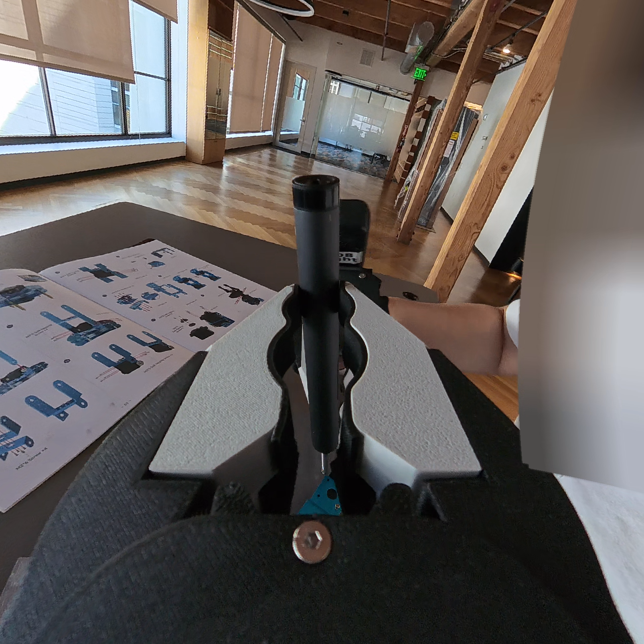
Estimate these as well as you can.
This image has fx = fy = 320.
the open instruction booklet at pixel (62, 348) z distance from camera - 34cm.
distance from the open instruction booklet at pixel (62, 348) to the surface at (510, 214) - 553cm.
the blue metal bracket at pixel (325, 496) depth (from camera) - 24cm.
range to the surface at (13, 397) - 29cm.
